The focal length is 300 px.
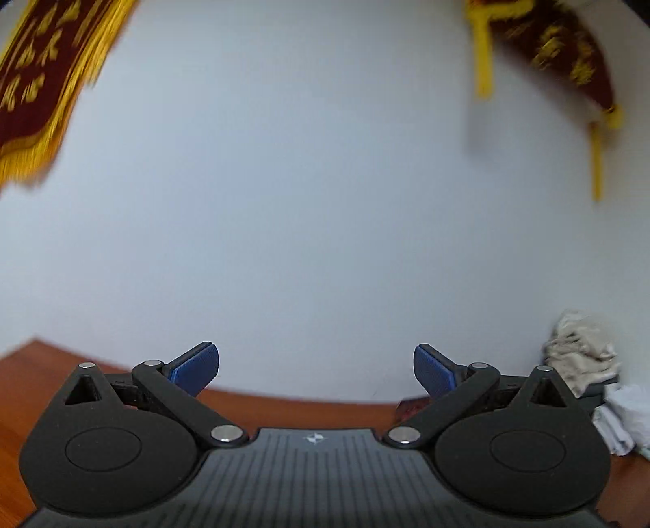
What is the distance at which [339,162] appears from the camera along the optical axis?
0.656 m

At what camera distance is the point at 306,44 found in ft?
1.925

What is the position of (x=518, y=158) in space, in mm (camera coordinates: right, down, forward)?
(574, -332, 706)

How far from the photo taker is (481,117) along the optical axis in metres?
0.672

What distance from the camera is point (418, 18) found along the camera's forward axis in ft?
1.920

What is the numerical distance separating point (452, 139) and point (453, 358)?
0.590 m

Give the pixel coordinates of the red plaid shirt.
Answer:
[410,408]

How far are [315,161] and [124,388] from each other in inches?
25.15

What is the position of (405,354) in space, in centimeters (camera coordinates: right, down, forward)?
(22.0, 21.2, 75.9)

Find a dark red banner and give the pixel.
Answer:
[36, 81]

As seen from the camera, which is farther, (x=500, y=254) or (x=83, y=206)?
(x=500, y=254)

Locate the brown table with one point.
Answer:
(24, 390)

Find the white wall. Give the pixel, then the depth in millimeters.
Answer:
(305, 202), 664 millimeters

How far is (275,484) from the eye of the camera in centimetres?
4.6

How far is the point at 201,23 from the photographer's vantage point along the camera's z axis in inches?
21.07

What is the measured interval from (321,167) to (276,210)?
141 mm

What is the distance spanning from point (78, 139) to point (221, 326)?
636mm

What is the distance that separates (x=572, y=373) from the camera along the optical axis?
0.642 meters

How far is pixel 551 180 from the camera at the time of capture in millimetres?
735
